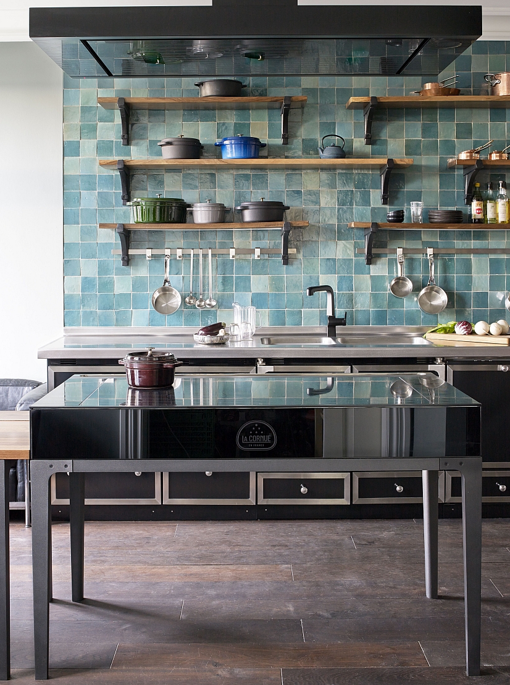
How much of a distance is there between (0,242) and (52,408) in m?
2.56

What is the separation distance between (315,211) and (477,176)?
3.39 ft

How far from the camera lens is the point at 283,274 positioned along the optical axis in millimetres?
4142

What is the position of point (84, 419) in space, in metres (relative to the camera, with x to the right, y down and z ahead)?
(-0.50, 0.22, 1.95)

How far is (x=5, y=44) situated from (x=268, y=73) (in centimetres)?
253

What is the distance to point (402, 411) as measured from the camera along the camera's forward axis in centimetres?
197

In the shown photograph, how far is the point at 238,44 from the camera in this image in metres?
2.07

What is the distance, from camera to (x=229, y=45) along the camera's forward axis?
208 cm

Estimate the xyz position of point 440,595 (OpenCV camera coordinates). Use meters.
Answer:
(0.72, 0.98, 2.61)

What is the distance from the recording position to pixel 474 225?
3.93 meters

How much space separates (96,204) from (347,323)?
68.0 inches

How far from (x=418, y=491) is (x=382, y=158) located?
6.25 ft

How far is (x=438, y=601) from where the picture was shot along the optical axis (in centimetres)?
256

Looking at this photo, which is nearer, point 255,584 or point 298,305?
point 255,584

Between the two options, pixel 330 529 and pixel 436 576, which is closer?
pixel 436 576

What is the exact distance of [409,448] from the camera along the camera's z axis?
1.96 meters

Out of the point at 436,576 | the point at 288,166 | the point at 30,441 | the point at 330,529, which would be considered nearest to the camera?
the point at 30,441

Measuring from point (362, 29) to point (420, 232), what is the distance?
2282 millimetres

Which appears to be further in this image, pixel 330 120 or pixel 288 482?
pixel 330 120

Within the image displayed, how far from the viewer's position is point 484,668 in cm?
211

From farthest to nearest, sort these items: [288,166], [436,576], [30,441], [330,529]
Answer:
[288,166] → [330,529] → [436,576] → [30,441]

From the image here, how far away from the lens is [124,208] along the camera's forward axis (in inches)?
161

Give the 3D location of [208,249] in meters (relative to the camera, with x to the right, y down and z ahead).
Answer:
(-0.29, -0.58, 4.12)
